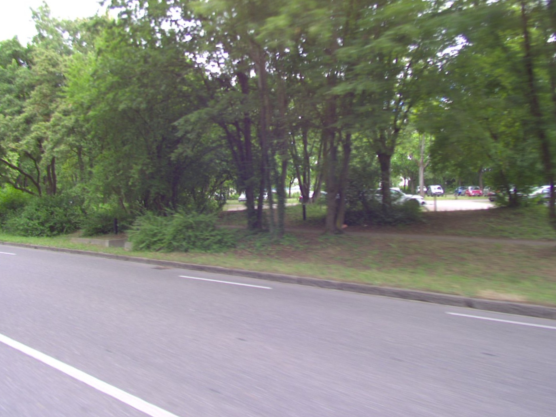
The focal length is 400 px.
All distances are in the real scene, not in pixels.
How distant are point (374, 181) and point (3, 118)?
2072cm

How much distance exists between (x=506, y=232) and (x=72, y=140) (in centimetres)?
1724

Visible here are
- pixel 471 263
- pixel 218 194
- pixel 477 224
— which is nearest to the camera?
pixel 471 263

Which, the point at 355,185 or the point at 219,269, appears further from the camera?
the point at 355,185

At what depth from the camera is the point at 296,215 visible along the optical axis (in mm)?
23274

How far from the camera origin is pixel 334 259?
449 inches

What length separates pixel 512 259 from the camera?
9.70 meters

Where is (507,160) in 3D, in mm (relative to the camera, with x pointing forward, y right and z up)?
(17175, 9231, 1909)

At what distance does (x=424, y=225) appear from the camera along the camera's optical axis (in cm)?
1793

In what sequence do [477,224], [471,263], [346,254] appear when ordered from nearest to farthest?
[471,263]
[346,254]
[477,224]

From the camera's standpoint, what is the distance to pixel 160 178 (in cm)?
1653

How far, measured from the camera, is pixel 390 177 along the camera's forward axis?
1877 cm

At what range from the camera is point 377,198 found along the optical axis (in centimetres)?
1934

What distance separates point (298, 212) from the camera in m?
23.8

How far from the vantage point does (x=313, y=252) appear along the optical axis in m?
12.3

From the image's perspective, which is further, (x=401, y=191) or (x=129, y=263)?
(x=401, y=191)

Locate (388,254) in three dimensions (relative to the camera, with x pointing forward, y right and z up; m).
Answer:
(11.23, 2.98, -1.20)

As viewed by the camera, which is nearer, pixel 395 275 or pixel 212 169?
pixel 395 275

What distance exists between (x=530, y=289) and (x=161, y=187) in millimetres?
12813

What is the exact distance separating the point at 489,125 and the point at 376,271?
22.8 feet

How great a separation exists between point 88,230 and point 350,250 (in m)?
14.3

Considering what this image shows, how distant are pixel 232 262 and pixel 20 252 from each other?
1098 cm

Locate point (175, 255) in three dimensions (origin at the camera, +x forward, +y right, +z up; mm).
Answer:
(13173, -3455, -1544)
